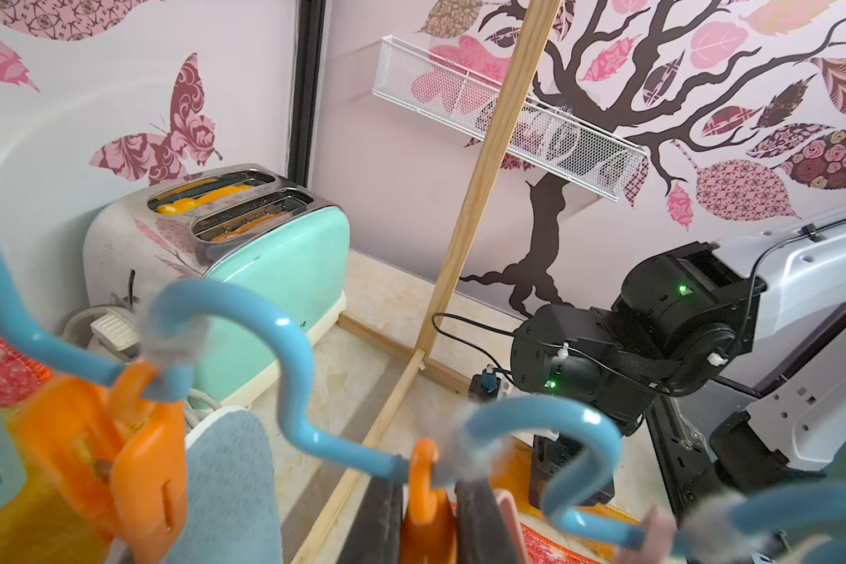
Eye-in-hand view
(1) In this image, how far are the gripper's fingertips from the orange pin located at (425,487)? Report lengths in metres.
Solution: ~0.018m
